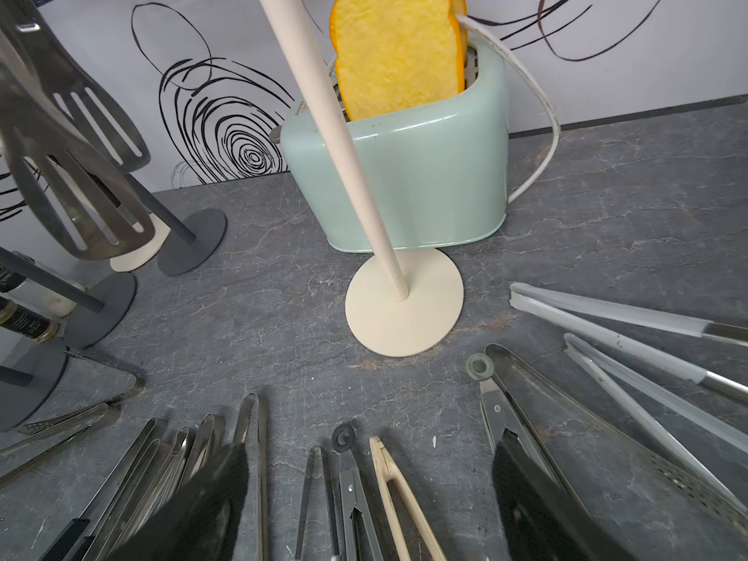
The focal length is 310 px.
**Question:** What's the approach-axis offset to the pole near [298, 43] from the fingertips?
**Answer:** About 13.4 cm

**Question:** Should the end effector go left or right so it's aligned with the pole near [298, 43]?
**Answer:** Left

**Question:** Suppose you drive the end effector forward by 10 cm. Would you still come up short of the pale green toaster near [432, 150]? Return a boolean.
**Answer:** True

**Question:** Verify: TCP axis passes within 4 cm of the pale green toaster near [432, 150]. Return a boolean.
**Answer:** False

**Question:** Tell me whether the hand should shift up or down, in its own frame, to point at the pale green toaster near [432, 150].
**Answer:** Up

